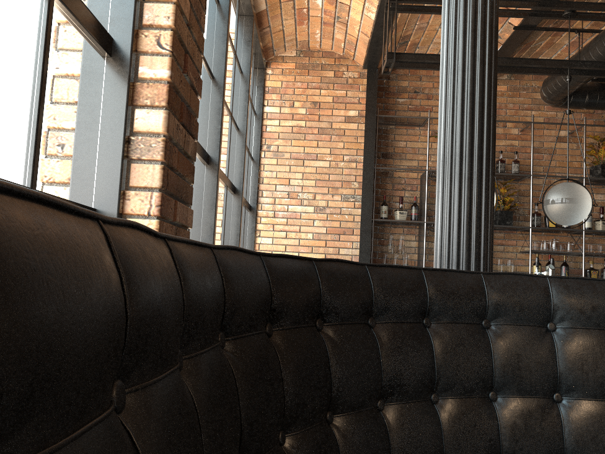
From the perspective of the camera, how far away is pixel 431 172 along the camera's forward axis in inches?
241

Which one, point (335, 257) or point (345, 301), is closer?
point (345, 301)

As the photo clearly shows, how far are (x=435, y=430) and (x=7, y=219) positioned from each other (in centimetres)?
116

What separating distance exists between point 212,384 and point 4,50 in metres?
0.98

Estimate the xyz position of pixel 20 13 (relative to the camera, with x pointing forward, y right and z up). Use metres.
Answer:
(1.26, -0.65, 0.49)

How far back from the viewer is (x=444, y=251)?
190 centimetres

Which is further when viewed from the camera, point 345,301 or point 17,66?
point 17,66

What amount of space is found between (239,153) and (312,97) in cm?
167

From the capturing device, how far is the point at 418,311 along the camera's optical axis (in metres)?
1.30

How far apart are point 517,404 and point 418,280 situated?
1.27ft

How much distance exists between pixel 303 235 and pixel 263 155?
3.18 ft

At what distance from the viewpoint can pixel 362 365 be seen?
113 cm

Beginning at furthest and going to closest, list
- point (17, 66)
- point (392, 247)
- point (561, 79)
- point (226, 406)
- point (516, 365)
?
point (392, 247)
point (561, 79)
point (516, 365)
point (17, 66)
point (226, 406)

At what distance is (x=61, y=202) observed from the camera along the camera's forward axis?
0.34m

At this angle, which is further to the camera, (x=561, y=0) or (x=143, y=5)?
(x=561, y=0)

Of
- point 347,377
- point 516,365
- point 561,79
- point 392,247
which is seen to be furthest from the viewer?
point 392,247

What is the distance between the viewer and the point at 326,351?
1.06m

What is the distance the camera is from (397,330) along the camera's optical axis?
4.06ft

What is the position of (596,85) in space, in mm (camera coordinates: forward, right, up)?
(5728, 3049, 1462)

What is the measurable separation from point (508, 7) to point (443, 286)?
150 inches

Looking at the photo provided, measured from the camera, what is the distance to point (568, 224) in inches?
167

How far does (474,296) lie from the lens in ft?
4.52

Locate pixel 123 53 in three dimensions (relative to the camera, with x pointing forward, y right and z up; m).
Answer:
(1.77, -0.58, 0.56)
